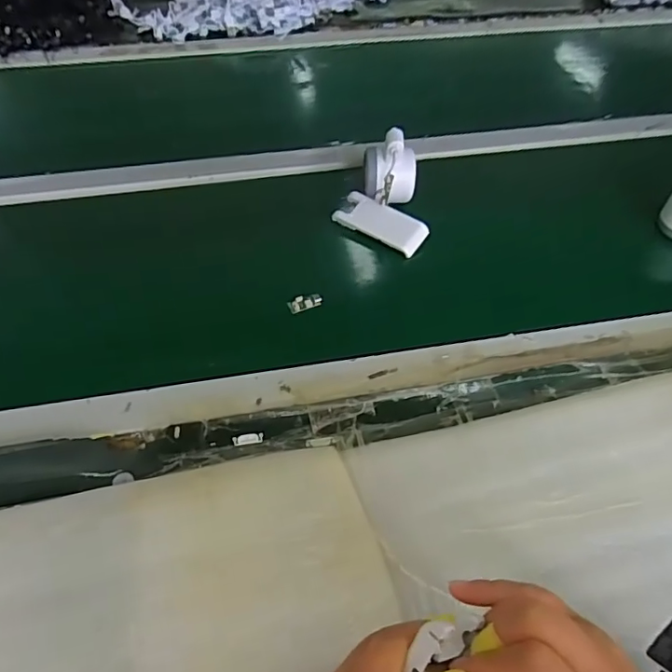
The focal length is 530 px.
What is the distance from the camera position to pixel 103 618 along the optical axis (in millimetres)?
318

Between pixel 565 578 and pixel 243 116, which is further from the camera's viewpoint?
pixel 243 116

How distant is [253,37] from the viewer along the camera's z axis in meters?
0.914

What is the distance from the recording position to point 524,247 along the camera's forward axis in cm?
70.1

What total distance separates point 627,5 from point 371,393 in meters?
0.967

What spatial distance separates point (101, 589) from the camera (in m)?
0.329

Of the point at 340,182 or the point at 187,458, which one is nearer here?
the point at 187,458

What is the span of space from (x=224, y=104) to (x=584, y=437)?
815 millimetres

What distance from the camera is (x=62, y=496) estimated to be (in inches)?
14.82

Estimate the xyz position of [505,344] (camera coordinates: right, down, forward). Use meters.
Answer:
(0.155, 0.011, 0.487)

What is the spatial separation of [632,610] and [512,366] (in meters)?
0.206

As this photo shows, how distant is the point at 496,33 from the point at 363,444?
0.847 m

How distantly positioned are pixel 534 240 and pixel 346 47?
0.498 m

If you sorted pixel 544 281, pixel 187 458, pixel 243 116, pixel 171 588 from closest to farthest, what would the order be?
pixel 171 588
pixel 187 458
pixel 544 281
pixel 243 116

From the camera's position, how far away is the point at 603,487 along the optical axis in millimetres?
387

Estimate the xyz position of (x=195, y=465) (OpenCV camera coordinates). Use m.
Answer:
(-0.108, 0.101, 0.391)

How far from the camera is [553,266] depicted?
67.7cm

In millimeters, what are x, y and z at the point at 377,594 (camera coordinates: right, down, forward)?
(27, 173, 332)

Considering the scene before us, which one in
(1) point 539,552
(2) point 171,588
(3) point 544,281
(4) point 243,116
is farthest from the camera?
(4) point 243,116

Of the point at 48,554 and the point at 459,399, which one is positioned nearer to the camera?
the point at 48,554

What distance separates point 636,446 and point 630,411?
3.3 centimetres

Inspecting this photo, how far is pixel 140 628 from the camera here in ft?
1.021

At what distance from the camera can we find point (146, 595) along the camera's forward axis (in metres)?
0.325
